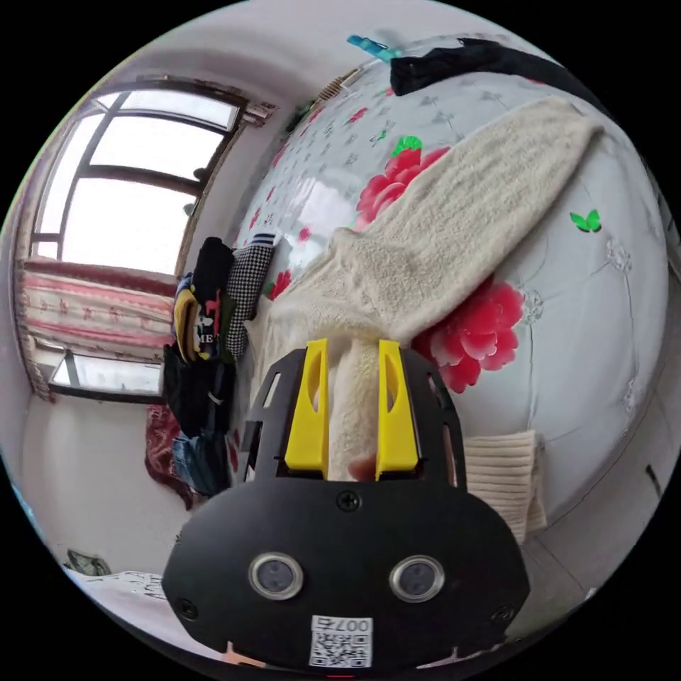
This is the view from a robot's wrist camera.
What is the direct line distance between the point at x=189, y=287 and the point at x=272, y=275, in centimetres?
25.9 centimetres
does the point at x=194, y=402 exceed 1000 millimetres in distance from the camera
nope
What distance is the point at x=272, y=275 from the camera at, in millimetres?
528 millimetres
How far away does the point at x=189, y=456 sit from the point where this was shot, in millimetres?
702 millimetres
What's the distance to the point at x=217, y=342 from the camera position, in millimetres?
550 millimetres
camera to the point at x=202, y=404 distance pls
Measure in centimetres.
64.6 centimetres
